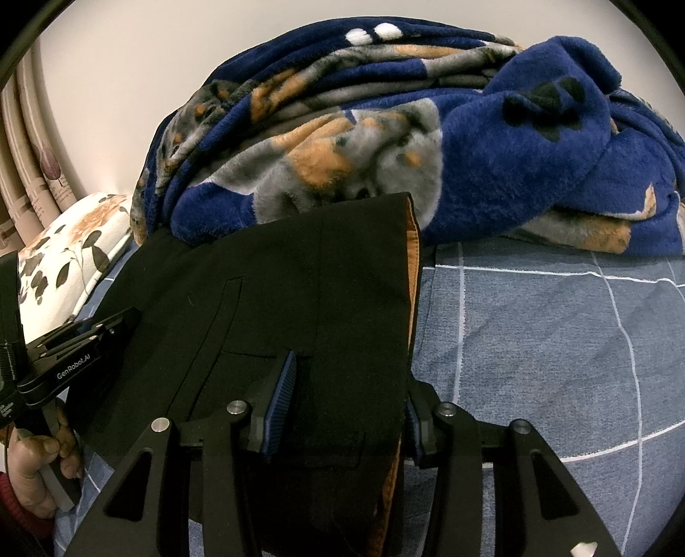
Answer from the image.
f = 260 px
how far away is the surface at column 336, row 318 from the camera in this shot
11.8 cm.
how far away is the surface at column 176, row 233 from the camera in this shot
21.8 cm.
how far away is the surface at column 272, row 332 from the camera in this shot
13.0 cm.
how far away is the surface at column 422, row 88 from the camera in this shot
15.2 cm.
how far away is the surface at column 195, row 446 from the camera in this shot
6.0 cm.
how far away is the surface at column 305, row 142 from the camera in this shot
14.9 cm.
